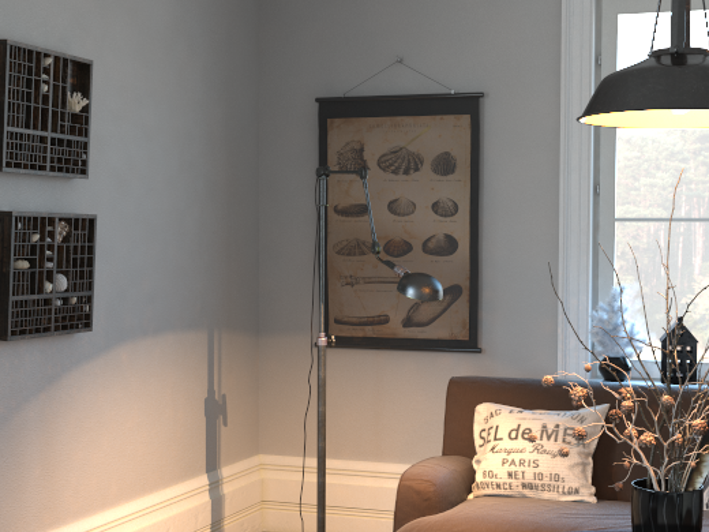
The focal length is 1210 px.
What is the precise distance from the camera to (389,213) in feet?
17.7

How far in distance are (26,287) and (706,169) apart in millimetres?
2751

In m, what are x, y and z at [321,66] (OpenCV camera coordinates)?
(-0.15, -0.91, 5.56)

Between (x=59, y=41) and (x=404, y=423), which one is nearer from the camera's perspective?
(x=59, y=41)

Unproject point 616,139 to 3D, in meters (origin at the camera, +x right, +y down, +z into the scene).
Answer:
(1.12, -0.54, 5.11)

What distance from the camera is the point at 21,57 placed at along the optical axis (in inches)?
155

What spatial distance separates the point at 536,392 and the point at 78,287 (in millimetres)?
1739

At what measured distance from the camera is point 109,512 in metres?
4.54

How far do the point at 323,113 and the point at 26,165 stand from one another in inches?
70.7

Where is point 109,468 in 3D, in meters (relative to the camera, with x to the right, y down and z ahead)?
(-0.91, 0.76, 4.56)

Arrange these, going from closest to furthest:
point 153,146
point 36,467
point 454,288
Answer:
point 36,467 → point 153,146 → point 454,288

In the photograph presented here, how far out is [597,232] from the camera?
5.16 m

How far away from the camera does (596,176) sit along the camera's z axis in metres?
5.16

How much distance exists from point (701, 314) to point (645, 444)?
222cm

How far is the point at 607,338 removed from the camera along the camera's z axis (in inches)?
196

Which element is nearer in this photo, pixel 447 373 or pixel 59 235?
pixel 59 235

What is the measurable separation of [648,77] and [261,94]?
3.13 m

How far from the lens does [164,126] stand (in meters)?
4.90

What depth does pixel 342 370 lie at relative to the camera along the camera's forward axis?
555 centimetres

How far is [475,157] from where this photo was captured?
207 inches

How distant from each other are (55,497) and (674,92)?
2621 mm

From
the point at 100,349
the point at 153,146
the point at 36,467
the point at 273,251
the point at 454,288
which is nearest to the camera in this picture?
the point at 36,467
